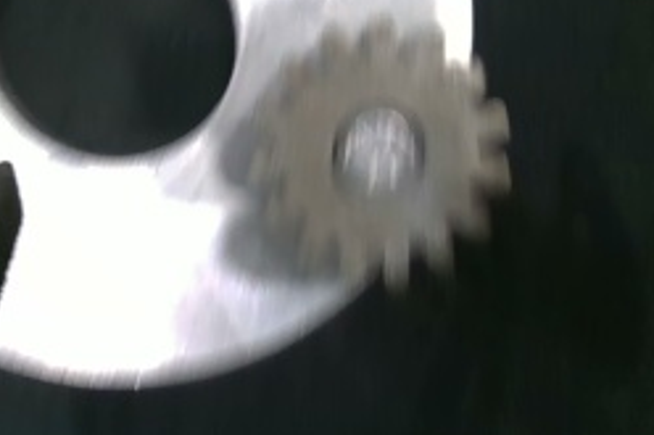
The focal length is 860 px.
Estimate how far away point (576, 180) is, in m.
0.171
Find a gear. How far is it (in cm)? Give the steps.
Pixel: (375, 162)
Opposite edges: (286, 233), (482, 68)
Size in pixels = sqrt((482 - 286)^2 + (233 - 68)^2) = 256 px
True size ≈ 4.4 cm
Depth = focal length * true size / size in pixels = 860 * 4.4 / 256 = 14.8 cm
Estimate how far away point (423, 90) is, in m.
0.145
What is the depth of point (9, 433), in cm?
19.0
